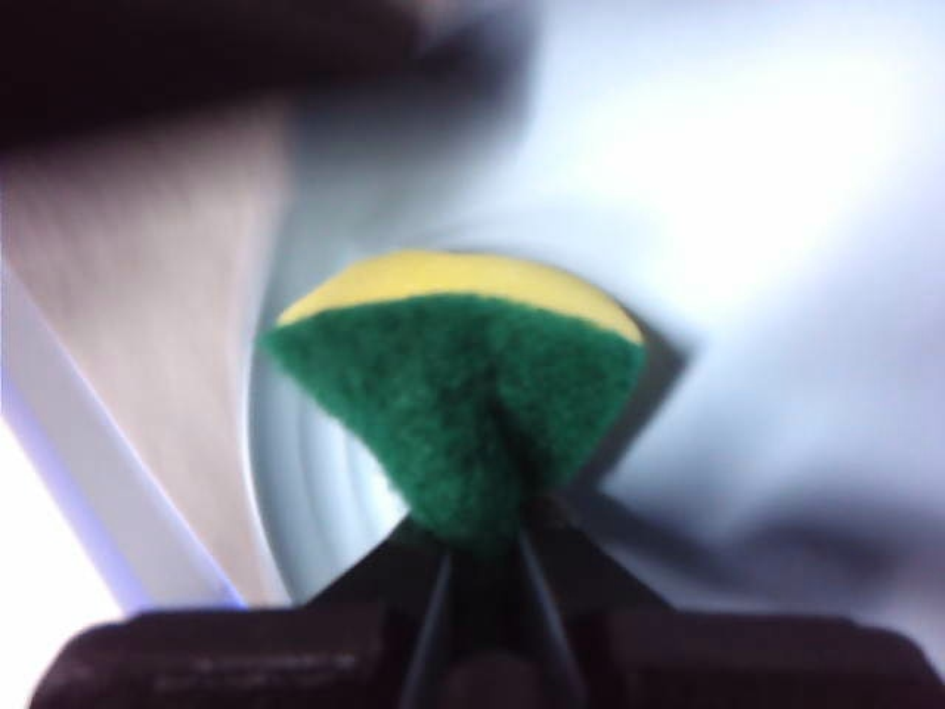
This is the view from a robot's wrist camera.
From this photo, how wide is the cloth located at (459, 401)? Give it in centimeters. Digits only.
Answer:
4.6
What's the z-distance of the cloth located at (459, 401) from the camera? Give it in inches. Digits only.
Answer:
3.9
